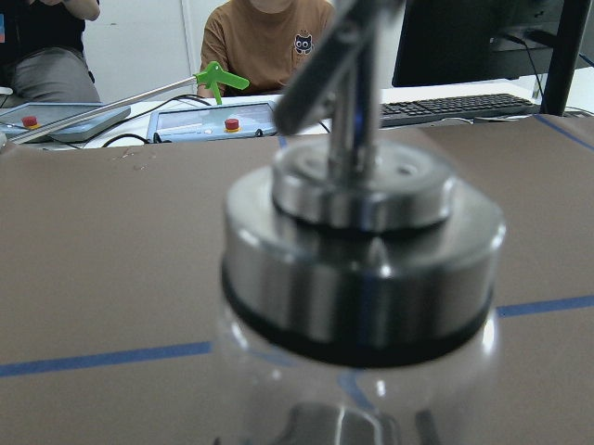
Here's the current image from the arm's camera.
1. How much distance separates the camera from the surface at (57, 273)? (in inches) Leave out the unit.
13.6
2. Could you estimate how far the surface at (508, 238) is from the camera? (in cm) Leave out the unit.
37.9
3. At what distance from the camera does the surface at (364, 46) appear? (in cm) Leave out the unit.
23.9
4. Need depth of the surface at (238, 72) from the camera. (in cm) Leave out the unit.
144.7
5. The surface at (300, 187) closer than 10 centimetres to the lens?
no
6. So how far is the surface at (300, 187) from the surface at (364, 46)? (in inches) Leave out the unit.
3.7
